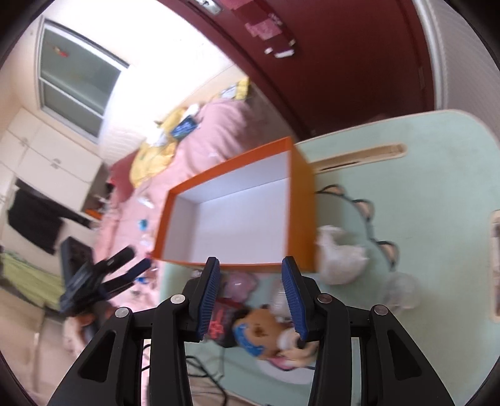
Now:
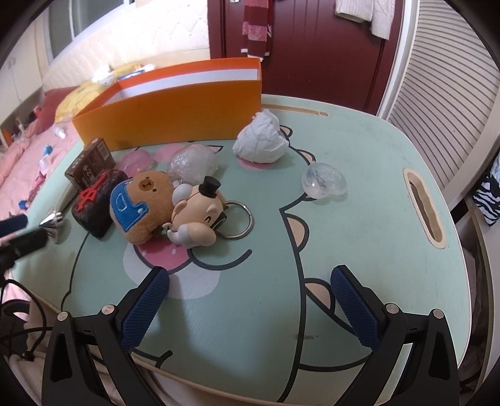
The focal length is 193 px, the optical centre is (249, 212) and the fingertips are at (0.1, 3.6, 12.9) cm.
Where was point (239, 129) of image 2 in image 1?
[311, 253]
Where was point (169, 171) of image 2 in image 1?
[270, 313]
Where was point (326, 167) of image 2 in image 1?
[401, 280]
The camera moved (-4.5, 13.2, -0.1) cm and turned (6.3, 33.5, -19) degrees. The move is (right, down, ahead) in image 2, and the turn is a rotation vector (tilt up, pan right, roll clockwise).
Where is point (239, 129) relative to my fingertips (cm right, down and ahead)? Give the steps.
Match in image 1: (311, 253)
Lens distortion: small
With the camera's turn undone = (311, 253) rotated by (-6.3, -33.5, 19) degrees = (175, 276)
Disparity in y = 276 - 129 = 147 px
Pixels from centre = 276 - 212 = 64 px
Depth = (focal length * move down - pixels from centre * move ahead) / disparity = (193 * 13.2 - 64 * (-0.1)) / 147 = (2547.6 - (-6.4)) / 147 = 2554 / 147 = 17.4 cm
Right of the camera: about -1.0 cm
Down from the camera: about -8.1 cm
From the fingertips = (right, down, depth) - fingertips = (-1.0, -8.1, 17.4) - (0.1, 3.6, 12.9) = (-1.1, -11.7, 4.5) cm
Is that point where the fingertips would close? no
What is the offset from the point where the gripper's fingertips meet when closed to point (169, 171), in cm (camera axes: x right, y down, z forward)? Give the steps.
Match in image 1: (270, 313)
Lens distortion: too large to triangulate
Depth by eye: about 13.5 cm
Right of the camera: about -6.1 cm
Down from the camera: about -3.1 cm
From the fingertips = (right, down, depth) - fingertips = (-6.1, -3.1, 13.5) - (0.1, 3.6, 12.9) = (-6.2, -6.7, 0.6) cm
Is that point where the fingertips would close? no
